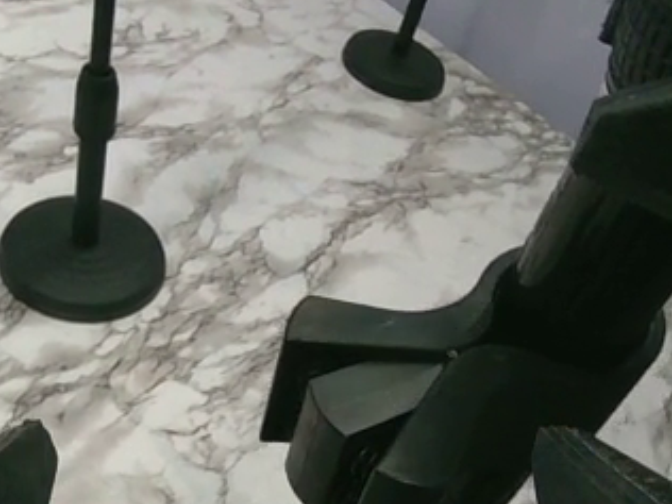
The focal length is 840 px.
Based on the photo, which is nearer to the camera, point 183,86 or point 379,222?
point 379,222

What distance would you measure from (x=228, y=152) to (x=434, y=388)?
54.8 centimetres

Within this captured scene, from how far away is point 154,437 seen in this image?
0.48 m

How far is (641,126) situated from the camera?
0.13 meters

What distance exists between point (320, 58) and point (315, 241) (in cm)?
28.0

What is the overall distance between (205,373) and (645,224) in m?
0.40

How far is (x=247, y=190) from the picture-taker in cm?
67.8

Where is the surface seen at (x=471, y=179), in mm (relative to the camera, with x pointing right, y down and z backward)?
(125, -65, -785)

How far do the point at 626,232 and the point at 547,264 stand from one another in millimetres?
19

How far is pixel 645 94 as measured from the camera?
0.441ft

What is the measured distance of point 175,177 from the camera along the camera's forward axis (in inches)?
26.23

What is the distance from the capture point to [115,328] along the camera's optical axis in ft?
1.76

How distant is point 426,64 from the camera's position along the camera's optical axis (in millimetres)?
893

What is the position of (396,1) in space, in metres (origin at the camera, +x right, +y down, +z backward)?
(0.073, -0.298, -1.035)

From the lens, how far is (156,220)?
0.62 meters

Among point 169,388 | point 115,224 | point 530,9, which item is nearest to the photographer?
point 169,388

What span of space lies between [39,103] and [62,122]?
0.095 feet

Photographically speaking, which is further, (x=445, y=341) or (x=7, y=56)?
(x=7, y=56)

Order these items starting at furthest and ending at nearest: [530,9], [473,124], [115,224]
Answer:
[530,9], [473,124], [115,224]

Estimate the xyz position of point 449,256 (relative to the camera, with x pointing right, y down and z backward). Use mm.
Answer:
(94, 5, -692)

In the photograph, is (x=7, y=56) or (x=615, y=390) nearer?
(x=615, y=390)

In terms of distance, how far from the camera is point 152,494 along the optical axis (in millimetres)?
457

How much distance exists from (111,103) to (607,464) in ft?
1.39
